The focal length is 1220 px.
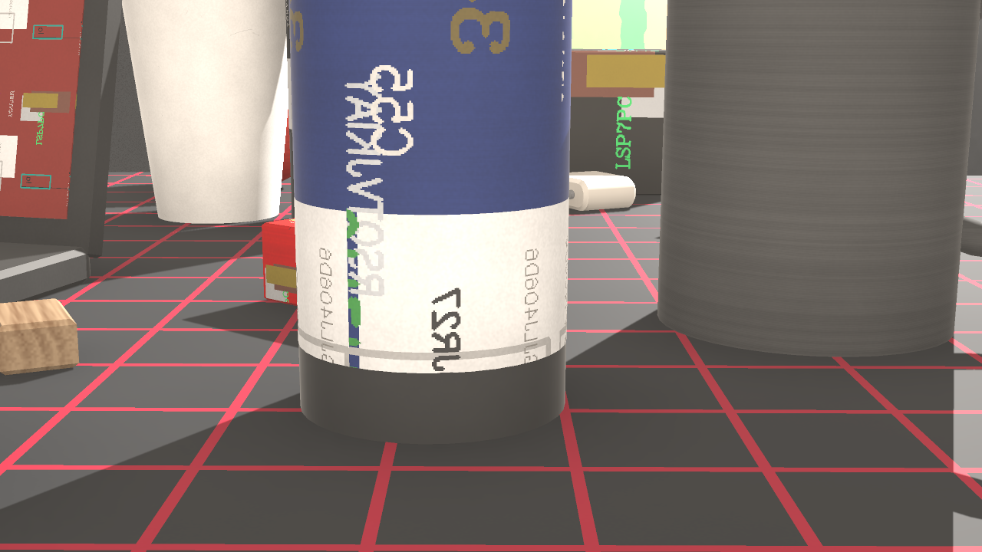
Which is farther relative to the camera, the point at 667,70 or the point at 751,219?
the point at 667,70

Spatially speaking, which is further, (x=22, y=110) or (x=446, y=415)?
(x=22, y=110)

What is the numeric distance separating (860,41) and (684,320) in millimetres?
88

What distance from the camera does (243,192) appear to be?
0.530 meters

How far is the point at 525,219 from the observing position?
0.247 m

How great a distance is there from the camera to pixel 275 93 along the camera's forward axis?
1.741ft

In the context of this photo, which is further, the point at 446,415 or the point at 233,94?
the point at 233,94

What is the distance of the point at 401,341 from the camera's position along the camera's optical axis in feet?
0.804

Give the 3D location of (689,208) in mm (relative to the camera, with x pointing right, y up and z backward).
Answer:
(54, 18, -333)

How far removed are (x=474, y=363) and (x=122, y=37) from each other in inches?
88.83

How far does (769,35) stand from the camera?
30.7 centimetres

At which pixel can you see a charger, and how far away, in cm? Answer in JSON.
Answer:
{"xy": [600, 191], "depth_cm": 56.8}

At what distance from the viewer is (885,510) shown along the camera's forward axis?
0.706 ft

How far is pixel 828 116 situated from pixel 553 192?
91 mm

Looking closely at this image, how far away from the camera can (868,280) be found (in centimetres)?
31.4

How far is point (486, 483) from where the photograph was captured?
0.747ft

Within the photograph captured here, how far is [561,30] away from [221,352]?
13.0 centimetres

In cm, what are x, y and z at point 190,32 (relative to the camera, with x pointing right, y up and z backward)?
(-12.4, 10.1, -50.4)
